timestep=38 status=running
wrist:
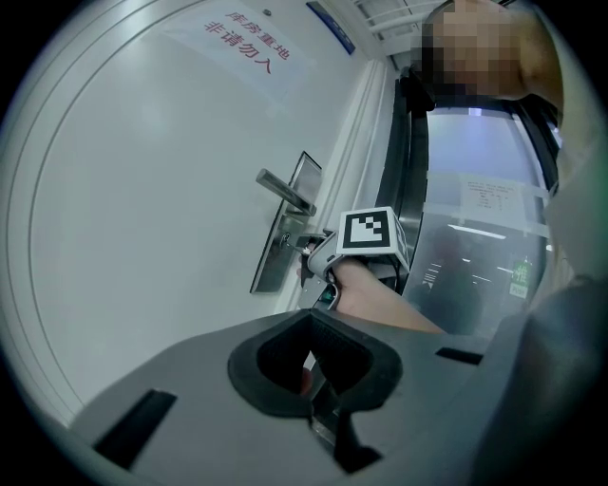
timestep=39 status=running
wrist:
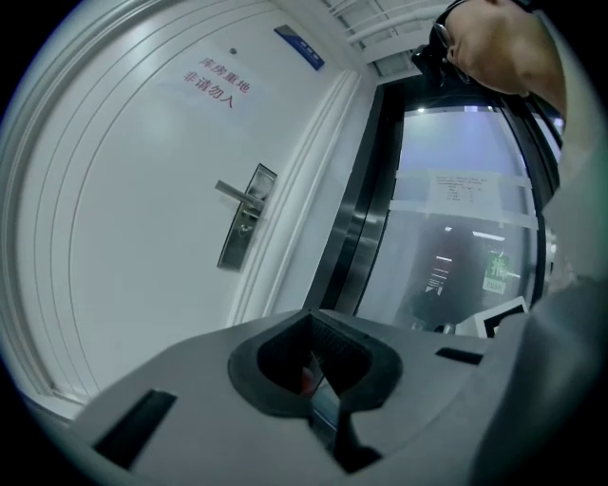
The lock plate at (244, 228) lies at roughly 40.3 cm from the camera.
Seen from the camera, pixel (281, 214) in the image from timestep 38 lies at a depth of 28.8 cm.
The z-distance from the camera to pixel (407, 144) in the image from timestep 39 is 62.9 cm.
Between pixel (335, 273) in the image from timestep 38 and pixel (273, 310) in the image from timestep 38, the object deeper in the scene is pixel (273, 310) in the image from timestep 38.
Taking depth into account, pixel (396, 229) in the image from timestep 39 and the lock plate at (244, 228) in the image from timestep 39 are 61.0 cm apart.
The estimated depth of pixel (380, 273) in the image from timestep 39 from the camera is 56.5 cm.
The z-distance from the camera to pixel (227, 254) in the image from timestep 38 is 23.3 cm.
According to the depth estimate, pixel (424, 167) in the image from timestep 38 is 55.5 cm from the camera.
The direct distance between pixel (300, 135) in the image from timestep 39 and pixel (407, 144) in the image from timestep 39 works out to 64.6 cm.
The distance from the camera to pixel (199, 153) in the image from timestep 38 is 16.6 cm.
